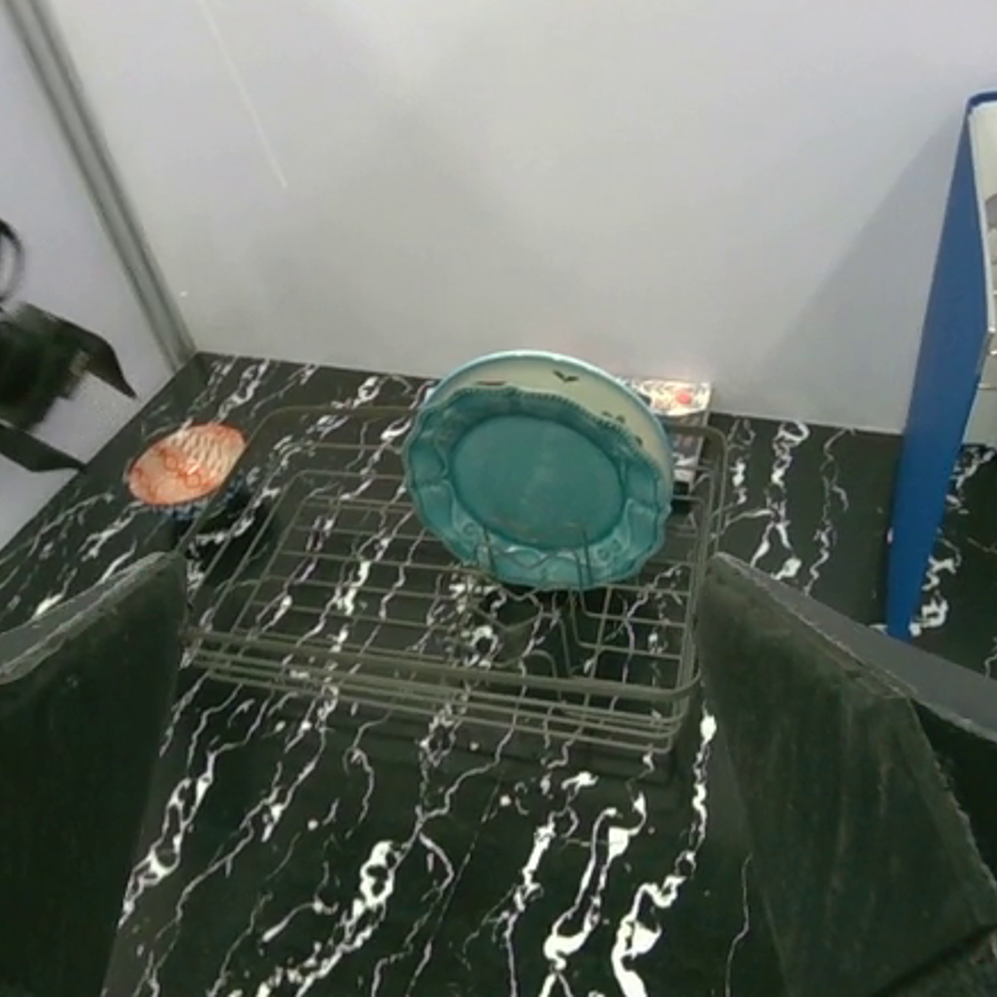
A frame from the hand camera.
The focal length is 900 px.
**Question:** If one sentence says the dish rack at <329, 598> is not left of centre and another says the dish rack at <329, 598> is not right of centre, which sentence is correct, the first or the second?
**Answer:** The second

**Question:** If the photo were rotated 360 degrees, which side would the dish rack at <329, 598> end up on, right or left?
**Answer:** Left

